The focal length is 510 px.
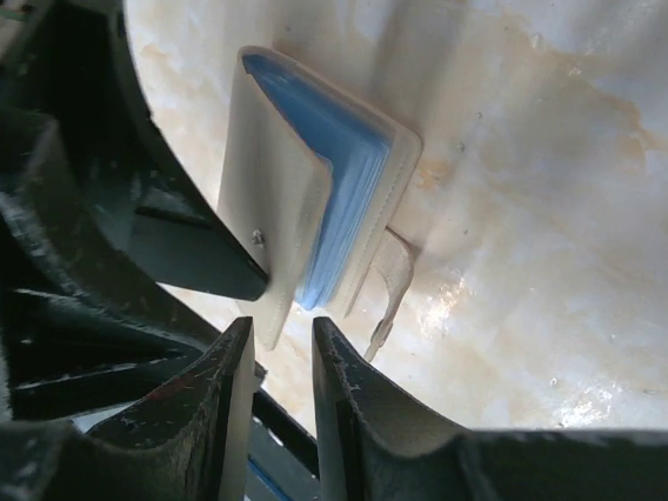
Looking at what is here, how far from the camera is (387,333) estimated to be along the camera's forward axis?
0.232m

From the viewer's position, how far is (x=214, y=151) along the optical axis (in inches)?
9.82

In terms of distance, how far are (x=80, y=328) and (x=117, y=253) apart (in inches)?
1.21

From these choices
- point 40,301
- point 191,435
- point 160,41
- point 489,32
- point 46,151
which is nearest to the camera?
point 191,435

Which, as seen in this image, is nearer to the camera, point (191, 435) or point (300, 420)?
point (191, 435)

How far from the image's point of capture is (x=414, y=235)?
0.644 feet

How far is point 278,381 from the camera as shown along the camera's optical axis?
318mm

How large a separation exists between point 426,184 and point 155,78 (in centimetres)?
15.5

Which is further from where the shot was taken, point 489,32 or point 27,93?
point 489,32

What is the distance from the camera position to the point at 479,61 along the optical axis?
15.2cm

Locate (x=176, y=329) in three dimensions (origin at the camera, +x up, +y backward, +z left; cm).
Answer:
(-2.2, -13.9, 4.4)

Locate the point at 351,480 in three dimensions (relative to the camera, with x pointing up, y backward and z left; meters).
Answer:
(-0.034, -0.074, -0.002)

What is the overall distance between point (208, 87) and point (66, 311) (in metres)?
0.136

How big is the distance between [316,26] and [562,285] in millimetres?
121

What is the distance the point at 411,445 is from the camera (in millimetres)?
64

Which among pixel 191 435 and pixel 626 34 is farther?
pixel 626 34

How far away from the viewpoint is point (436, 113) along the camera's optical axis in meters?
0.168

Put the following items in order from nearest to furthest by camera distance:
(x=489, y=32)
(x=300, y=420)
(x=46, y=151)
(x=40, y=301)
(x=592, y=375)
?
(x=46, y=151) → (x=40, y=301) → (x=489, y=32) → (x=592, y=375) → (x=300, y=420)

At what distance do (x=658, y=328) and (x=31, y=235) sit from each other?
0.167 meters

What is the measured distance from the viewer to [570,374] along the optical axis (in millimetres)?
182

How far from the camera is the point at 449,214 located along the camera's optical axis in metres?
0.183

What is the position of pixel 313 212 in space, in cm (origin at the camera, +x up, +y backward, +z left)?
(1.3, -17.0, 0.7)

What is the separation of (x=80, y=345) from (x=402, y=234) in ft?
0.394
